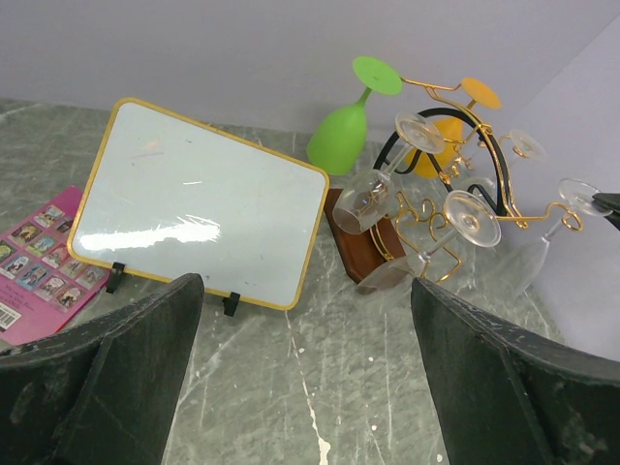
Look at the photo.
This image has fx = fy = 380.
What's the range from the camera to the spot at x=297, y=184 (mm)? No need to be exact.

544

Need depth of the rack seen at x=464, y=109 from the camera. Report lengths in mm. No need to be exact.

512

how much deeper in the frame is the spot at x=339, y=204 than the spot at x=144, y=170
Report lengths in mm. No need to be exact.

83

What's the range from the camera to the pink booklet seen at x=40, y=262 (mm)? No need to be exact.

454

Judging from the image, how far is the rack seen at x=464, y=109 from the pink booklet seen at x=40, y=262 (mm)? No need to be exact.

576

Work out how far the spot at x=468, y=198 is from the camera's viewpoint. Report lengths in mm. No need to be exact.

407

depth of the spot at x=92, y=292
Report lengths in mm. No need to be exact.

460

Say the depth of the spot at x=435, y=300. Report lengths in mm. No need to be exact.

125

